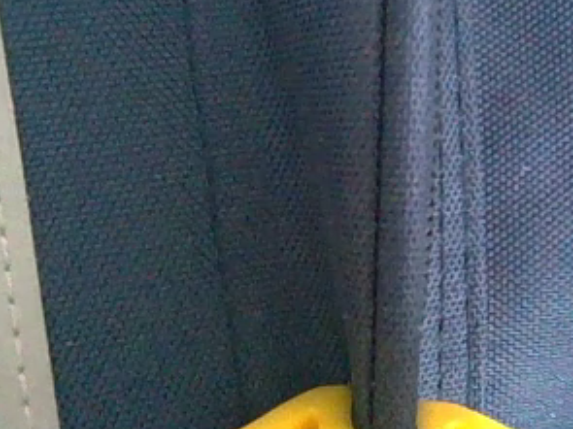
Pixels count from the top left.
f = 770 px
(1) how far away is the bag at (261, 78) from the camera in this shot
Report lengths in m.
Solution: Approximately 0.091 m.
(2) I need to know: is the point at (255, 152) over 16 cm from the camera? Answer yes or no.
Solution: No.
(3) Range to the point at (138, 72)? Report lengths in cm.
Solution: Approximately 9.9 cm.
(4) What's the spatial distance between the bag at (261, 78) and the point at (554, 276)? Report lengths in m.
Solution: Approximately 0.046 m.
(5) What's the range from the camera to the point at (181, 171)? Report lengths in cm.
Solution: Approximately 10.0 cm.
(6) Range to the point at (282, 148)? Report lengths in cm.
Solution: Approximately 9.0 cm.
